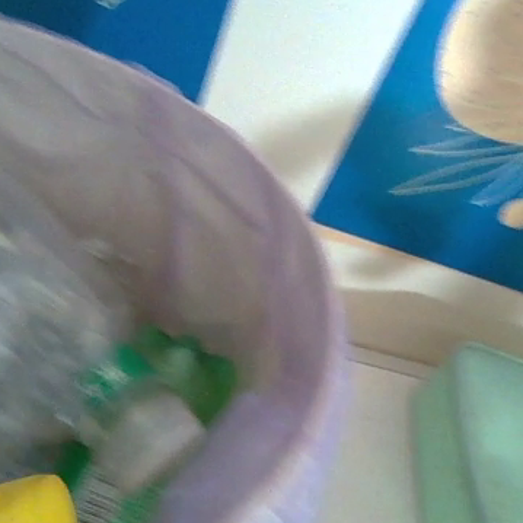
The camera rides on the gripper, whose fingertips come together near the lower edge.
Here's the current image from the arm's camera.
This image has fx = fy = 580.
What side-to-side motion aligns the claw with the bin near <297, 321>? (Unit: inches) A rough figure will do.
Left 1 in.
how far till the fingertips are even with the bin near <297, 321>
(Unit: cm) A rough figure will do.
13 cm.
